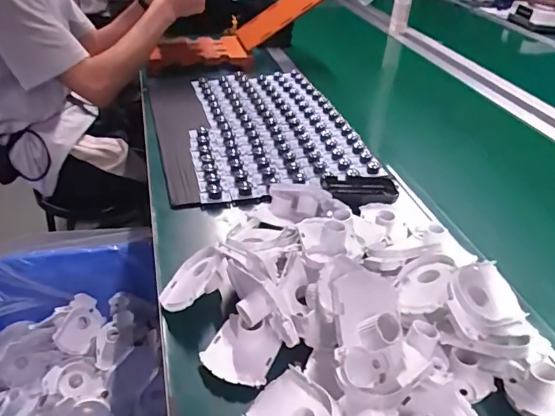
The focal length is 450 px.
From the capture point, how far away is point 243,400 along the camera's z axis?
1.393ft

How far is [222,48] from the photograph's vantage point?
1049 millimetres

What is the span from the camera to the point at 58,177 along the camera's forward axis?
3.572 ft

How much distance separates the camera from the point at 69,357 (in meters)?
0.81

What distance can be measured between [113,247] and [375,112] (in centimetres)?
102.3

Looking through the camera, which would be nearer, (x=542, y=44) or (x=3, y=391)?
(x=3, y=391)

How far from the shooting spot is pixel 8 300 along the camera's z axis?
0.77 meters

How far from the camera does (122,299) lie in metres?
0.85

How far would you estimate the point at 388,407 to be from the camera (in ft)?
1.19

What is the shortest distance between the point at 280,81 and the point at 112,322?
585 mm

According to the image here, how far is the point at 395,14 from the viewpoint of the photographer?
1.30 metres

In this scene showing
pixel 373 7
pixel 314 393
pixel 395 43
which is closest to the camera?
pixel 314 393

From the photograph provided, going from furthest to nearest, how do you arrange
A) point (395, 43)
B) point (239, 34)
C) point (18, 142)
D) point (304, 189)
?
point (395, 43)
point (239, 34)
point (18, 142)
point (304, 189)

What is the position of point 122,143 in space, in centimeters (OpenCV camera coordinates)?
(-36.3, -15.2, 106.4)

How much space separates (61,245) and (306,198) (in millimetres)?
467

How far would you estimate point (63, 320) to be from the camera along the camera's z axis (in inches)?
31.38

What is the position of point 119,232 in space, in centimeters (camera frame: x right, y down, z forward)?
(-28.5, 4.5, 81.6)

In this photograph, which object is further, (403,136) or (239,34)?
(403,136)

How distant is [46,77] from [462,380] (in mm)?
824

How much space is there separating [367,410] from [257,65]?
0.91 metres

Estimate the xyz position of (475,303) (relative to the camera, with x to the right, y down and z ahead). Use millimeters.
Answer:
(194, 93, 445)

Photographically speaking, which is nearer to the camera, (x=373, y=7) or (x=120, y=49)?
(x=120, y=49)

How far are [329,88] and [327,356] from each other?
1.11 metres
